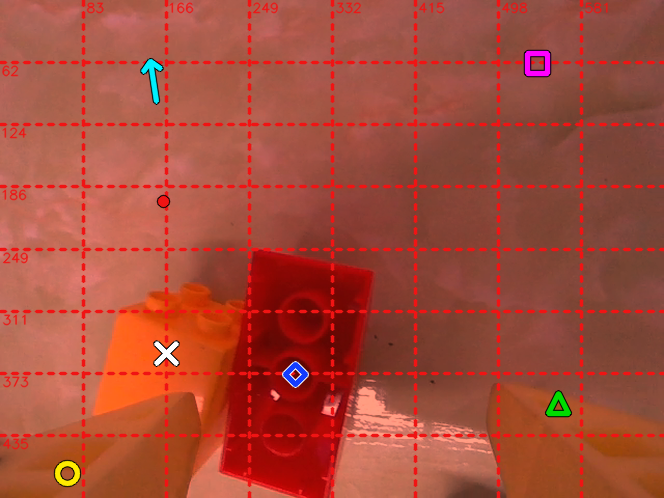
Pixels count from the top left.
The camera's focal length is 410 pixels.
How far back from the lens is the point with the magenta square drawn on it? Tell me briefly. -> Around 11.0 centimeters.
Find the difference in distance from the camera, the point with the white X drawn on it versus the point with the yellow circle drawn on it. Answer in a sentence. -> It's 4.2 centimeters deeper.
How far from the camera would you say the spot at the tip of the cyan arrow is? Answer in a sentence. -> The depth is 13.4 centimeters.
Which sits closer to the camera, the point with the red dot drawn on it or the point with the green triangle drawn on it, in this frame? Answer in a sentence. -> That's the point with the green triangle drawn on it.
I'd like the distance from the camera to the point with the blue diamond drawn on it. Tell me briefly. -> About 10.7 centimeters.
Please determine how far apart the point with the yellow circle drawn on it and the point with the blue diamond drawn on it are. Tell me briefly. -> roughly 5.5 centimeters
